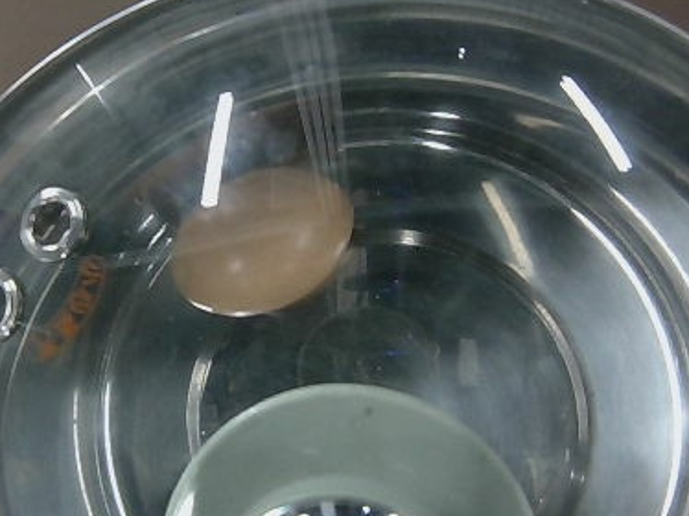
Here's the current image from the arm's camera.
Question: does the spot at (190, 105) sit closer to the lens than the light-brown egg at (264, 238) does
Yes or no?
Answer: yes

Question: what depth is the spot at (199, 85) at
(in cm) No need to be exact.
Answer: 21 cm

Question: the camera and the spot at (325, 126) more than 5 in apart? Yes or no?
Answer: yes

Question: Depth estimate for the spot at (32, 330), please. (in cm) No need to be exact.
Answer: 23 cm

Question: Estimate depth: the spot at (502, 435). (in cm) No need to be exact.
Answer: 29 cm

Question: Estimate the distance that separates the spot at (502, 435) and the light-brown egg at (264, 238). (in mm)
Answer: 103 mm

